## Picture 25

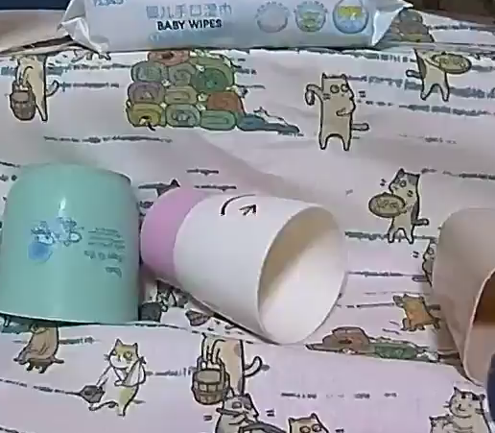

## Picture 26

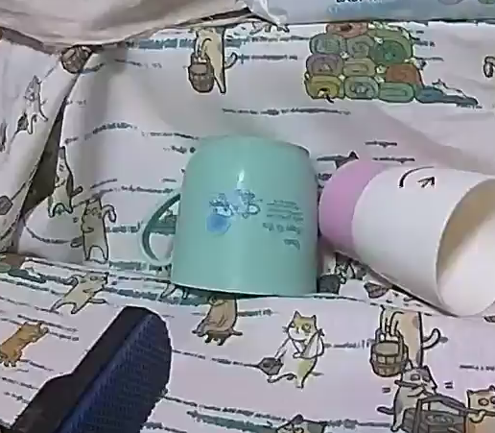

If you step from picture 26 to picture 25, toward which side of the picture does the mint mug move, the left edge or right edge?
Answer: Left edge.
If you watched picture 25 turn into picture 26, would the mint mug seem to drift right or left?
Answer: Right.
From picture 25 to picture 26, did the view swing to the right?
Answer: No.
